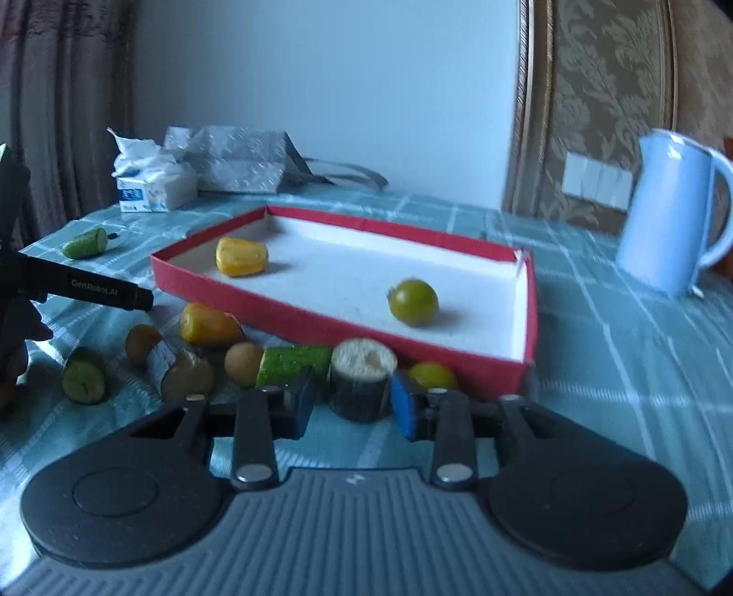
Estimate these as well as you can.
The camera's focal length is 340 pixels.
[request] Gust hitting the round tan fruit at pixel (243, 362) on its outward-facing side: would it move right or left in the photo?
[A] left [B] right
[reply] B
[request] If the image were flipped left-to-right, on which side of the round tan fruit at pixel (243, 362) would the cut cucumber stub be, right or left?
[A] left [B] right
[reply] B
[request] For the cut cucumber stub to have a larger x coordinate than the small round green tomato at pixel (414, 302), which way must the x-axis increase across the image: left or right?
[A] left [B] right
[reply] A
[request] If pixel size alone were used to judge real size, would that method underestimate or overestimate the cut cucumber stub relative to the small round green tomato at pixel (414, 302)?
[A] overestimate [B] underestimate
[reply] A
